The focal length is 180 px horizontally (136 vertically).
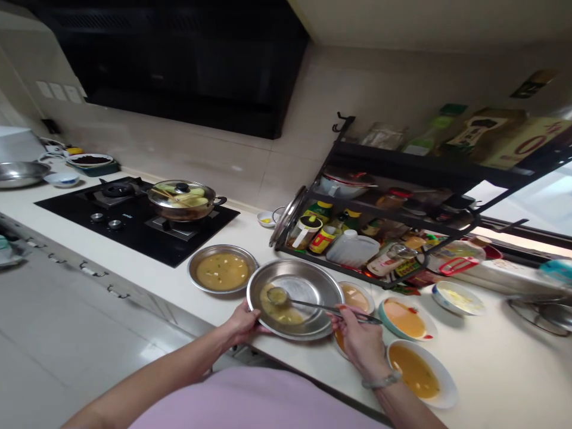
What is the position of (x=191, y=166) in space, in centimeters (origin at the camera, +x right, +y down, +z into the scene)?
(-65.7, -43.9, 116.9)

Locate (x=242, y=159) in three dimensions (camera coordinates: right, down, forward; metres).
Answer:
(-0.280, -0.462, 1.139)

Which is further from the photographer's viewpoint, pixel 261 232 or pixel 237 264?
pixel 261 232

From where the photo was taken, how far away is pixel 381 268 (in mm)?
674

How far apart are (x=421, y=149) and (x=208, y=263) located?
0.718 metres

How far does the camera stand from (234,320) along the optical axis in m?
0.379

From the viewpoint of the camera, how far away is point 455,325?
0.675 metres

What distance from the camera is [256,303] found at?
1.646 ft

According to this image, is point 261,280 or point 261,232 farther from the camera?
point 261,232

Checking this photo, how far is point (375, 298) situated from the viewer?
2.180 ft

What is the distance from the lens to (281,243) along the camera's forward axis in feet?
2.366

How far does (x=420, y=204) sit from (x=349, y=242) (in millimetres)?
250

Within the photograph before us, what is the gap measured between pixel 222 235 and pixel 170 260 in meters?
0.241

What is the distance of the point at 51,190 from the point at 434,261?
1673mm

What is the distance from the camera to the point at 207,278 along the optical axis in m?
0.516

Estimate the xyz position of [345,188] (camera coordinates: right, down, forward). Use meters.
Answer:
(0.158, -0.095, 0.560)

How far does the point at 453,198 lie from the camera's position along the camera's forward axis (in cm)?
55.0

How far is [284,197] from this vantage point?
993 mm

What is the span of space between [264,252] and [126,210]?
0.679 meters

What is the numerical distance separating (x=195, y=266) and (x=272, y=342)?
330 millimetres
